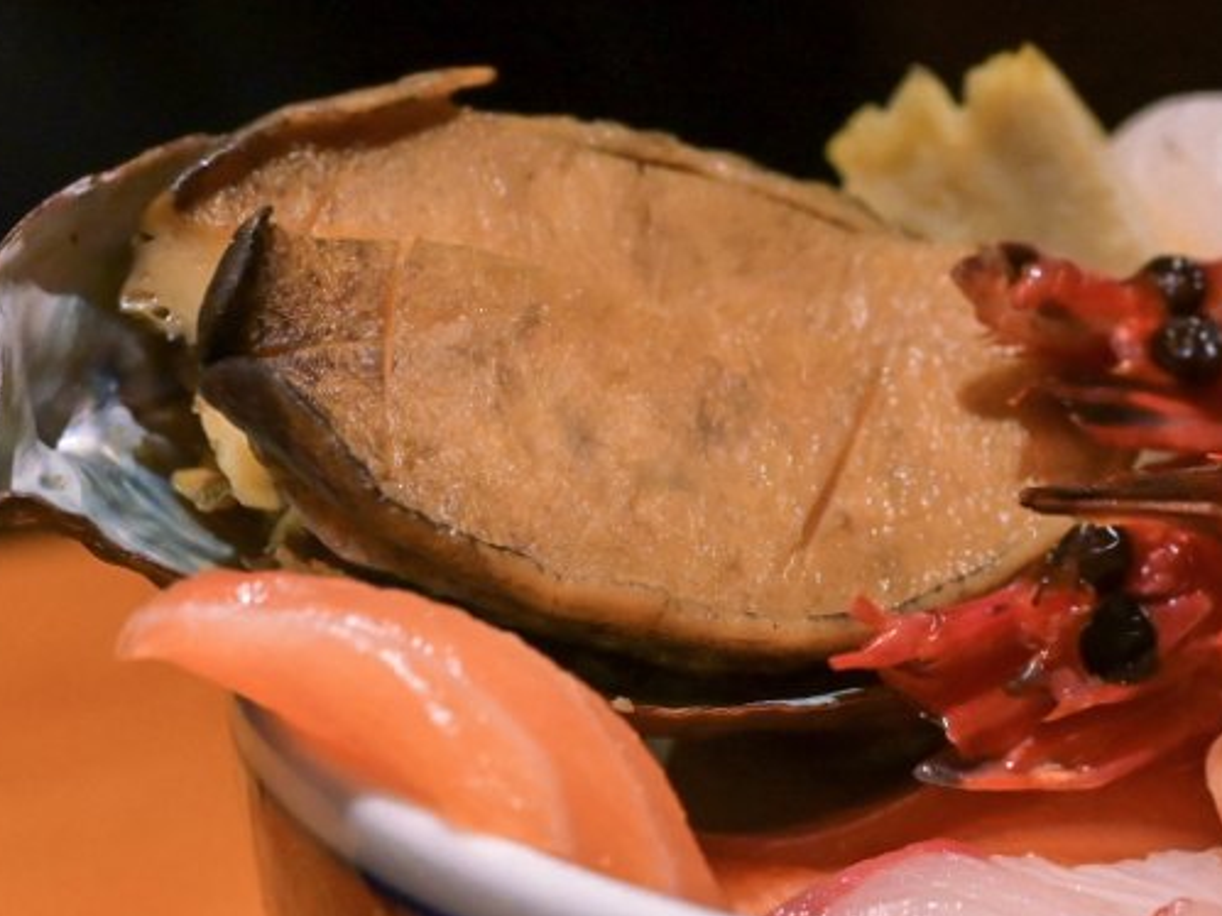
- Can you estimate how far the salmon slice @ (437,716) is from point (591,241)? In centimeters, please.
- Looks like 6.6 centimeters.
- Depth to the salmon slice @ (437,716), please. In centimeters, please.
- Estimated at 28.0 centimeters.
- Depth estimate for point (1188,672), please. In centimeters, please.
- 32.8 centimeters.
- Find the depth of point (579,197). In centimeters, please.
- 33.9 centimeters or so.
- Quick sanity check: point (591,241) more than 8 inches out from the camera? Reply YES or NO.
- YES
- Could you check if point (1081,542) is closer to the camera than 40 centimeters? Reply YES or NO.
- YES
